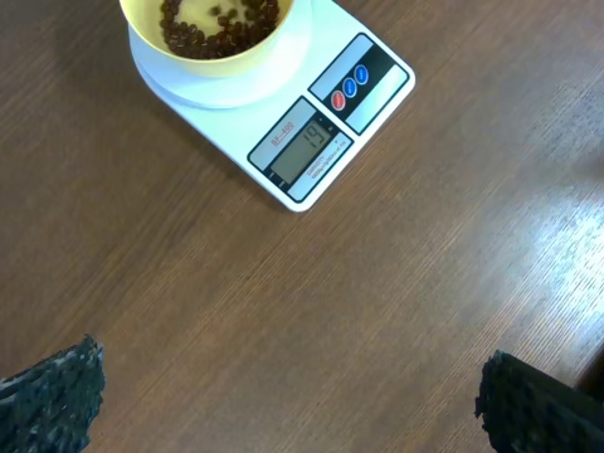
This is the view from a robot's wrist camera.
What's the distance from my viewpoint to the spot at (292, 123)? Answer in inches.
12.6 in
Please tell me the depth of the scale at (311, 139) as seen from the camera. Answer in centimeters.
32.0 cm
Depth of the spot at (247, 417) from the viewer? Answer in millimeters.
309 mm
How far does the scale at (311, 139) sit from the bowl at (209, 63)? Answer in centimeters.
9.6 cm
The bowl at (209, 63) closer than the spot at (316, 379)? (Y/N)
Y
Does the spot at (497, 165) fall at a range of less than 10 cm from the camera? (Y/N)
N
